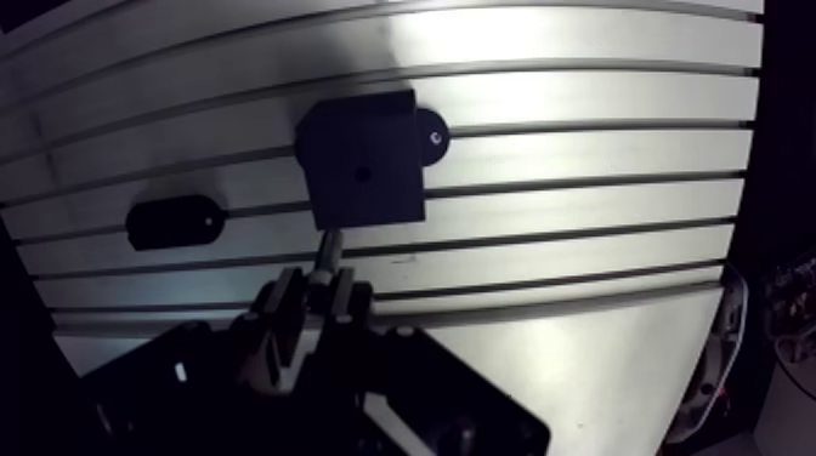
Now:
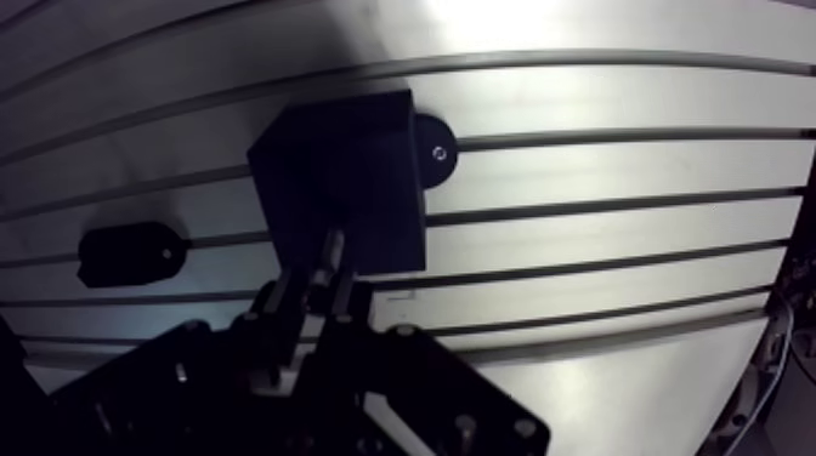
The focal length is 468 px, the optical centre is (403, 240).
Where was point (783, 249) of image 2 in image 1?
[731, 225]
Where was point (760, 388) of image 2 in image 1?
[724, 357]
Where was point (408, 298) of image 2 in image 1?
[409, 262]
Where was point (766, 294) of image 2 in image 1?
[720, 267]
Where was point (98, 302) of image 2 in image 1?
[137, 270]
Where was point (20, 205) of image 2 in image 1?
[70, 182]
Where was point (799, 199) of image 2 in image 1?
[741, 181]
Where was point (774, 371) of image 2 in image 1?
[734, 340]
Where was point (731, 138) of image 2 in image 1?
[678, 129]
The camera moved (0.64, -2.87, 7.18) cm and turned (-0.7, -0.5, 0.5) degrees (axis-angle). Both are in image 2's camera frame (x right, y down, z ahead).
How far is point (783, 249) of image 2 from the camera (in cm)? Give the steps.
Same point in image 1: (731, 225)
Lens distortion: too large to triangulate
Depth by eye ≈ 30.1 cm
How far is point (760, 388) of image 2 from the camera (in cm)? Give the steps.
Same point in image 1: (724, 357)
Lens distortion: too large to triangulate
Depth by eye ≈ 37.0 cm
